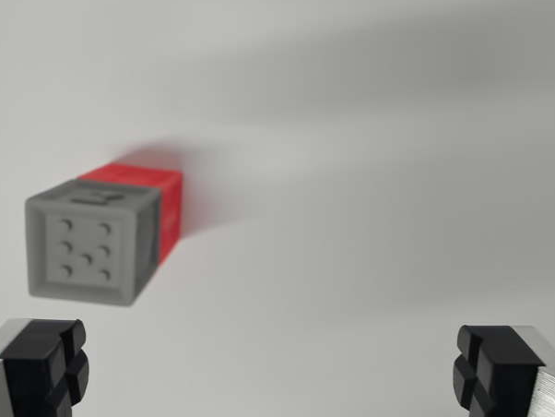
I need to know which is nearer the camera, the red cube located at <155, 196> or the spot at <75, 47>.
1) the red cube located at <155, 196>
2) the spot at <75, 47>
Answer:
1
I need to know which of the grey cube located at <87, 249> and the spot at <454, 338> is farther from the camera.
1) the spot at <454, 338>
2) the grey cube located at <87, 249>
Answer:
1
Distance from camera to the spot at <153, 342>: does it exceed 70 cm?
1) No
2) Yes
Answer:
1
